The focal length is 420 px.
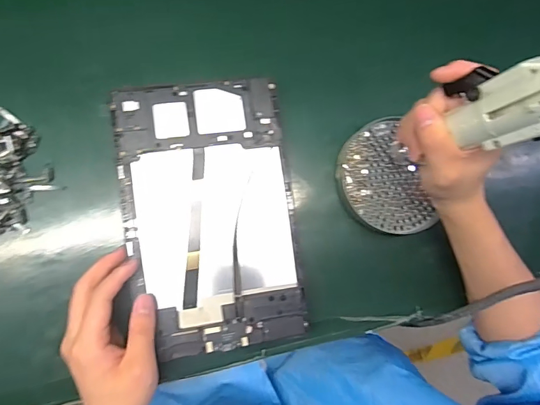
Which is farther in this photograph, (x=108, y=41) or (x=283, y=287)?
(x=108, y=41)

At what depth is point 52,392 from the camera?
37.7cm

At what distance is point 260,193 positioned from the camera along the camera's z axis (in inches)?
15.23

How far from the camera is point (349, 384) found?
39.4 cm

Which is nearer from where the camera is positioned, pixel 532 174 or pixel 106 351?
pixel 106 351

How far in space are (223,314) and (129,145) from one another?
6.81 inches

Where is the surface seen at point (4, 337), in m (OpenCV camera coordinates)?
(-0.238, 0.121, 0.373)

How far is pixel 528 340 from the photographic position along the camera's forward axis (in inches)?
14.07

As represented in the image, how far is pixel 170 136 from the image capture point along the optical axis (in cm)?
37.7

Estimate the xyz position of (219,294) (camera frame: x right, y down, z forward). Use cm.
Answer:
(-4.5, 8.2, 37.1)

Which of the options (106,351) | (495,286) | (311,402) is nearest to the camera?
(106,351)

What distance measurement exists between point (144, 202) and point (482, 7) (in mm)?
681

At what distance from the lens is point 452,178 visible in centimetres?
31.2

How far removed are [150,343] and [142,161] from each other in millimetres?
156

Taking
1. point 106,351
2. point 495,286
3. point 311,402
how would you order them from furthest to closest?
point 311,402, point 495,286, point 106,351

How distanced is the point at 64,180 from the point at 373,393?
1.118 ft

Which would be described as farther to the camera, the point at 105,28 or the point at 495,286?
the point at 105,28

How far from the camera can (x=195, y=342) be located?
0.364 meters

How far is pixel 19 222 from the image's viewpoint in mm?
377

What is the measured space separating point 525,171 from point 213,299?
1.156 ft

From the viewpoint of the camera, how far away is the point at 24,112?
0.395 m

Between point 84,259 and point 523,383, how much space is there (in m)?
0.407

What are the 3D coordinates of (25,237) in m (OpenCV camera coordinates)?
(-0.221, 0.032, 0.377)
